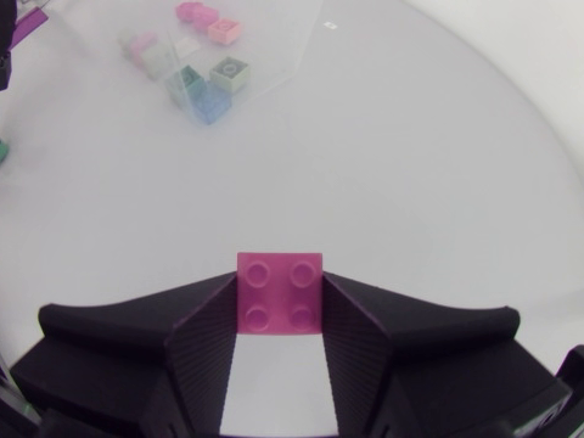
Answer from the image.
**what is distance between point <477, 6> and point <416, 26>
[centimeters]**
15.6 centimeters

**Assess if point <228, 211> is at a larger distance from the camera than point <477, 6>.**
Nope

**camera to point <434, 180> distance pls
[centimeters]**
26.5 centimeters

